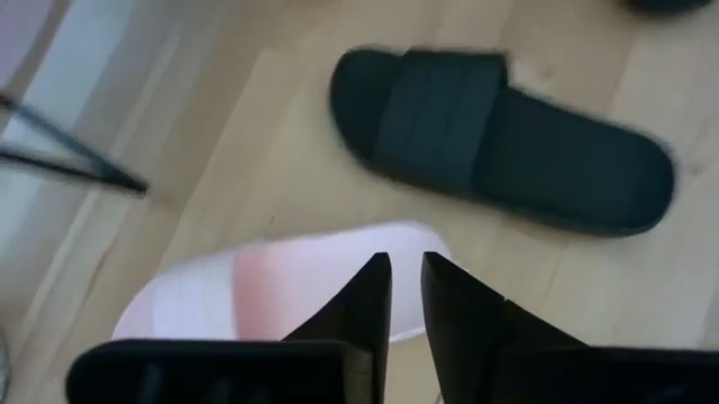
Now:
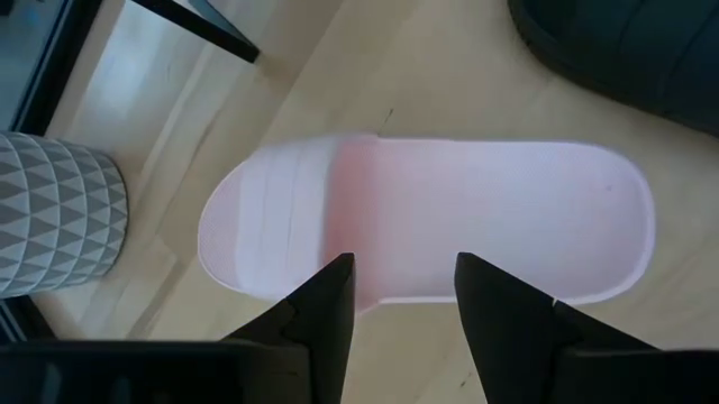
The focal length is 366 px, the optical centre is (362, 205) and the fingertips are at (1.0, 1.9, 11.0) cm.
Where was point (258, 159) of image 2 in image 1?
[166, 280]
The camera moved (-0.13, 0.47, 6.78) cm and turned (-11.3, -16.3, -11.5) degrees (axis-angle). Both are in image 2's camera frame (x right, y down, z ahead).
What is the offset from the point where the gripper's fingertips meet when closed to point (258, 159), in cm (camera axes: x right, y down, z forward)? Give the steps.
In image 1: (166, 280)
Lens distortion: small, but the shift is too small to rely on once the turn is undone
Estimated depth ≈ 20.5 cm
Right of the camera = (x - centre x) × depth / focal length = (258 - 362) × 20.5 / 366 = -5.8 cm
Down from the camera = (y - centre y) × depth / focal length = (159 - 205) × 20.5 / 366 = -2.6 cm
From the fingertips = (right, down, depth) - fingertips = (-5.8, -2.6, 20.5) - (1.0, 1.9, 11.0) = (-6.8, -4.5, 9.5) cm
Between the fingers? no
